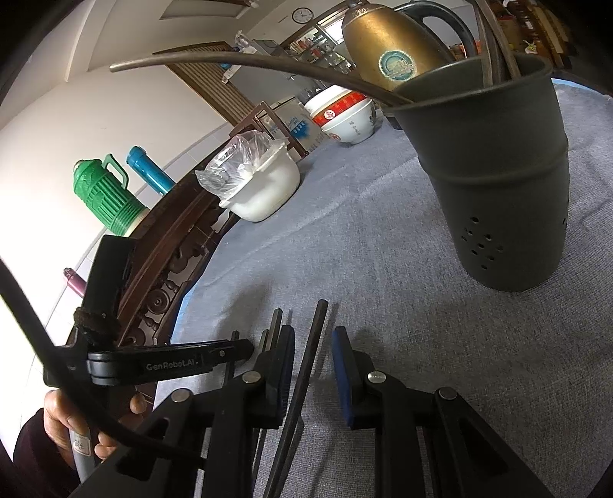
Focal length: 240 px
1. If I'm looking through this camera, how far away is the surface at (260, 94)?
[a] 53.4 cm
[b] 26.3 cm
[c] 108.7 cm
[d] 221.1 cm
[d] 221.1 cm
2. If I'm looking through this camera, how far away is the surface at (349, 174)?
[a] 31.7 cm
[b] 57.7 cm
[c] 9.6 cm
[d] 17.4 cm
[a] 31.7 cm
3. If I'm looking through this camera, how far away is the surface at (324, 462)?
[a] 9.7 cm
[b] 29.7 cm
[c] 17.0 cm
[a] 9.7 cm
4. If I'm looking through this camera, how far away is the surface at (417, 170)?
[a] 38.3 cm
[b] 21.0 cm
[b] 21.0 cm
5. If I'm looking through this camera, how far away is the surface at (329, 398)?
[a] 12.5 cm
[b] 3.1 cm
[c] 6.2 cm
[a] 12.5 cm
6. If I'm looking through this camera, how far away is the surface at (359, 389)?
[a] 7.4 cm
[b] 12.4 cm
[a] 7.4 cm
